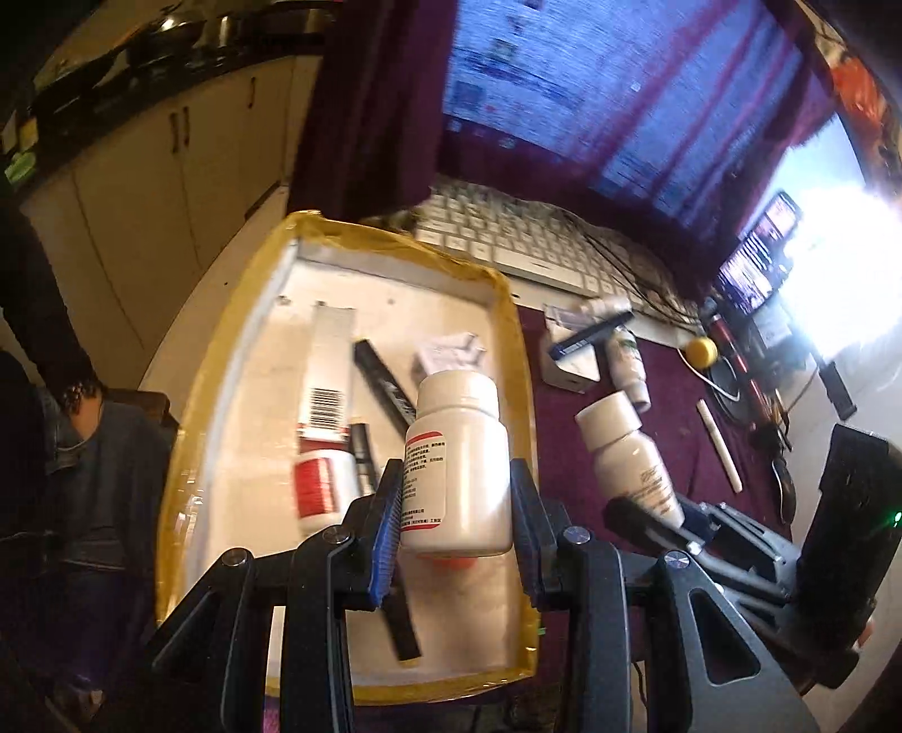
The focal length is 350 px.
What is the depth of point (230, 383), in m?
0.180
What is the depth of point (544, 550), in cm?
7.4
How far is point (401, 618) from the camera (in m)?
0.146
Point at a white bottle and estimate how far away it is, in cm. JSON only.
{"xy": [455, 505], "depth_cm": 9.1}
